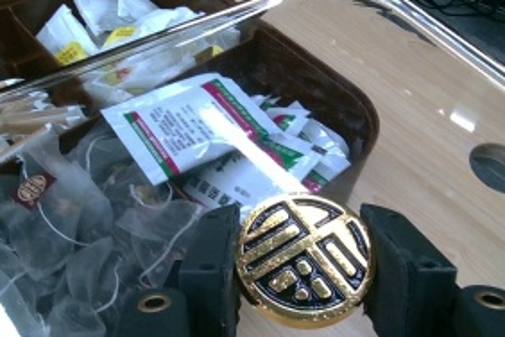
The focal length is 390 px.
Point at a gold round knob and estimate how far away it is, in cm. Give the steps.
Location: (305, 260)
Endpoints: (305, 196), (305, 327)
Size in pixels = 327 - 196 = 131 px
Physical size ≈ 3.1 cm
Depth = focal length × physical size / size in pixels = 390 × 3.1 / 131 = 9.2 cm
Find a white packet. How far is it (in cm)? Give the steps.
Location: (183, 128)
Endpoints: (127, 142), (258, 109)
Size in pixels = √((258 - 127)² + (142 - 109)²) = 135 px
Physical size ≈ 8.0 cm
Depth = focal length × physical size / size in pixels = 390 × 8.0 / 135 = 23.1 cm
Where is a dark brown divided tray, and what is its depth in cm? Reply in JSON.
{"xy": [273, 69], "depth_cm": 28.7}
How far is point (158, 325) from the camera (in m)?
0.062
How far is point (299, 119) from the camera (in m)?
0.253
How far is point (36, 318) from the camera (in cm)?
16.5
